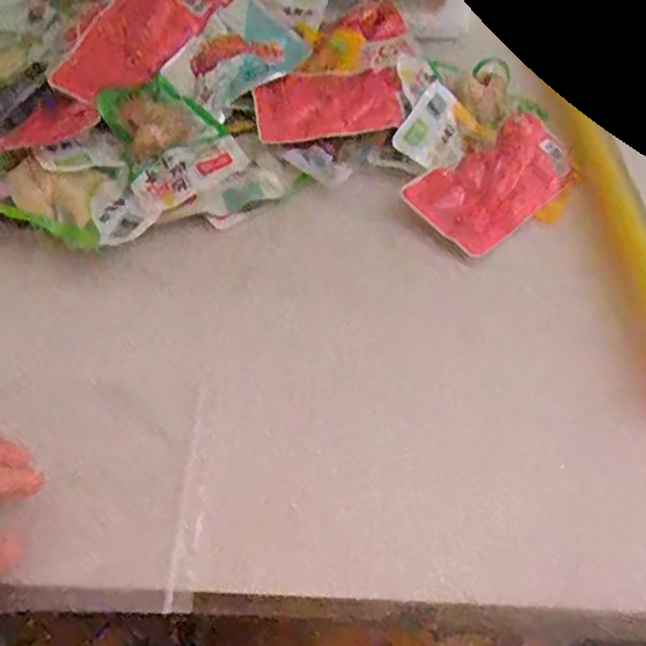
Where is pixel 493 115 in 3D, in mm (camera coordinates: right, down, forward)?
(137, -167, 546)

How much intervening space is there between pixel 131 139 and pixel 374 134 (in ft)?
0.600

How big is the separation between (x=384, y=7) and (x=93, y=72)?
265 millimetres

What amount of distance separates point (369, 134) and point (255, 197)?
0.106 m

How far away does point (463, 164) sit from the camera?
1.680 feet

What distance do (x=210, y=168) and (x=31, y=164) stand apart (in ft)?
0.427

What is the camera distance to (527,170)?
505 mm

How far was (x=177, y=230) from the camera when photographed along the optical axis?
18.75 inches

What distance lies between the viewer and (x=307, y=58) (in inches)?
21.77

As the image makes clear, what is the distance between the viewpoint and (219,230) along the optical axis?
1.591ft

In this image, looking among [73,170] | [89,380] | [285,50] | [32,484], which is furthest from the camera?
[285,50]

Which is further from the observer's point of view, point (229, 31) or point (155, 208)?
point (229, 31)

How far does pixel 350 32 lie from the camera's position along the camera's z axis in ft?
1.987

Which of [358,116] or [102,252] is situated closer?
[102,252]

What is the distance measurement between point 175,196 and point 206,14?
179 mm

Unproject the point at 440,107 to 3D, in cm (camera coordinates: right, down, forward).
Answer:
(9.3, -17.0, 53.7)

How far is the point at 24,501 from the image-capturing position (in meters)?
0.347

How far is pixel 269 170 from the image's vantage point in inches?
19.95

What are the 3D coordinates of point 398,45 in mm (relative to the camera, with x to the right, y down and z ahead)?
(68, -248, 608)

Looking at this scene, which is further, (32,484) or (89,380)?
(89,380)

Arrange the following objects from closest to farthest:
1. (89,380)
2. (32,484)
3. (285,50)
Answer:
(32,484) → (89,380) → (285,50)

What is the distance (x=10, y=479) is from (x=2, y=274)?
185mm

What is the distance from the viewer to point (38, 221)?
0.479 metres
